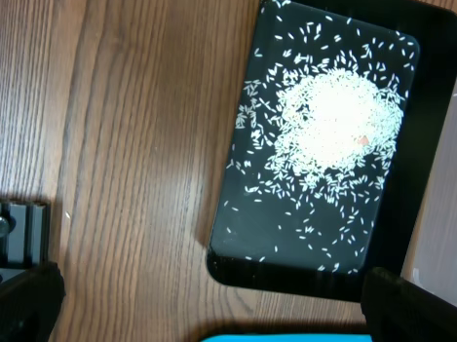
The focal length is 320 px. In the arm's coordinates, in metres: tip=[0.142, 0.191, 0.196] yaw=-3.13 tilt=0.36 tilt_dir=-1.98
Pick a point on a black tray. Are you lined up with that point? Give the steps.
Black tray: at (315, 264)
Going straight down, the gripper lands at: (178, 176)
Gap right in the image ≈ 0.139 m
Gap up in the image ≈ -0.093 m
Image right, in the arm's axes = (cos(yaw), sin(yaw)) = (cos(-3.13), sin(-3.13)) = (-1.000, -0.012)
Image up, in the arm's axes = (-sin(yaw), cos(yaw)) = (0.012, -1.000)
Move = gap right × image right + gap up × image up = 0.139 × (-1.000, -0.012) + (-0.093) × (0.012, -1.000) = (-0.140, 0.091) m
Goal = tip + move = (0.142, 0.191) + (-0.140, 0.091) = (0.002, 0.282) m
Distance to move = √((-0.140)² + 0.091²) = 0.167 m
Lined up (within 0.02 m)? 0.167 ≥ 0.02, so no
